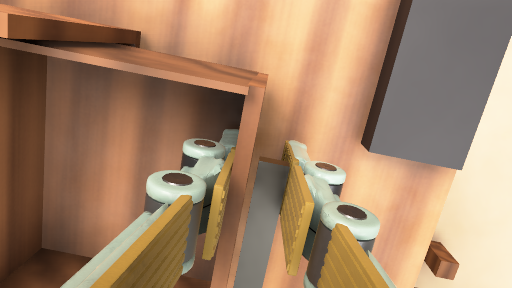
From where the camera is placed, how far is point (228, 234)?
0.509 feet

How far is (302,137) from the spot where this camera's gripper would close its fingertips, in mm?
58

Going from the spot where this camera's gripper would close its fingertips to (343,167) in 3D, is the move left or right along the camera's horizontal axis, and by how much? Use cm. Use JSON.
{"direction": "right", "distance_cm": 6.0}

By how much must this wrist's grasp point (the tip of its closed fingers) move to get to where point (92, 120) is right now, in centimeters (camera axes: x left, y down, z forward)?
(11.1, -3.2, 3.4)

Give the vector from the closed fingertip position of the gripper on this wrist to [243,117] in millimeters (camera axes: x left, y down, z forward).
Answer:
(7, -27, -58)

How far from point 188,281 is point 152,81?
0.476 feet

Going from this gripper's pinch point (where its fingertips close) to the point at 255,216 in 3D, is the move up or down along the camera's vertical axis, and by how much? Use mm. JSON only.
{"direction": "down", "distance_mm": 23}

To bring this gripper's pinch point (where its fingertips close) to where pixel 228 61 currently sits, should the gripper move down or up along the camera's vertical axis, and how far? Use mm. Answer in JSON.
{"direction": "up", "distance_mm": 71}

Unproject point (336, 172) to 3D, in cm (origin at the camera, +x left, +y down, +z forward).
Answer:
(-3.9, 1.4, 16.9)

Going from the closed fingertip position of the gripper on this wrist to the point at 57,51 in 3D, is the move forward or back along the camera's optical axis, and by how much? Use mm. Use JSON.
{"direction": "back", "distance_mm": 67}

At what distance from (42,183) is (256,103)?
0.621ft

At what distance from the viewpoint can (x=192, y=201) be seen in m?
0.117

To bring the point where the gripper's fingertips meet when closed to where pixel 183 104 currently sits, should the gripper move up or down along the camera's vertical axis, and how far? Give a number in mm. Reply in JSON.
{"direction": "up", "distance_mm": 42}

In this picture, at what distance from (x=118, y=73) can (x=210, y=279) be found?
16.0cm

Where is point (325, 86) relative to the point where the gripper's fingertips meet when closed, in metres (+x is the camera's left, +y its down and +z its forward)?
(-0.044, -0.055, 0.035)

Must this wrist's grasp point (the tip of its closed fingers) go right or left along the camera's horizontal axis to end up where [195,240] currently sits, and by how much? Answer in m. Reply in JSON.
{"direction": "left", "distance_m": 0.024}

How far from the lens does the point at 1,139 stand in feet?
0.651

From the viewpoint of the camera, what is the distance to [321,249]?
12.5 centimetres

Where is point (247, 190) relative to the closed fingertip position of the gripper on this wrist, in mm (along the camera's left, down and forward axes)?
(9, 18, 58)

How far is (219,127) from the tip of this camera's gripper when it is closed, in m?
0.049
